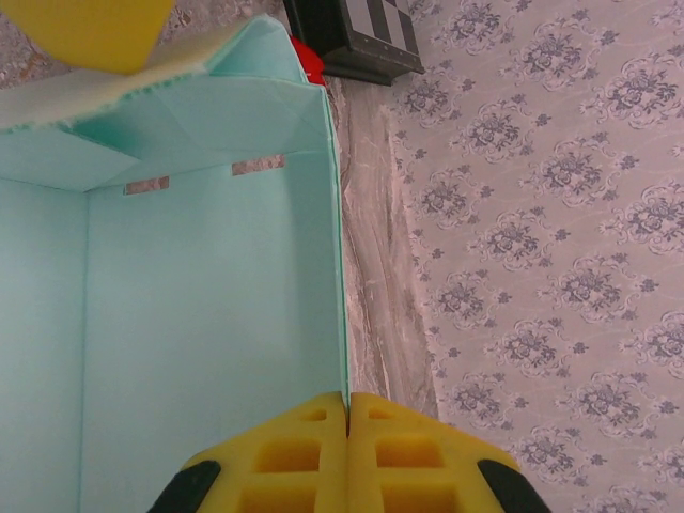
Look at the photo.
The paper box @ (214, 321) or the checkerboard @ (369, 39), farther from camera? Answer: the checkerboard
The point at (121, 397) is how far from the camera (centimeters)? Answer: 14.2 cm
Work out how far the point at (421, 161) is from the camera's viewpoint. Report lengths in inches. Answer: 18.8 in
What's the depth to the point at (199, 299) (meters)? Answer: 0.139 m
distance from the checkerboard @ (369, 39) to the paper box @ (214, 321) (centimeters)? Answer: 27.8 cm
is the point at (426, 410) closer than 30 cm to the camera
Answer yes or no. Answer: no
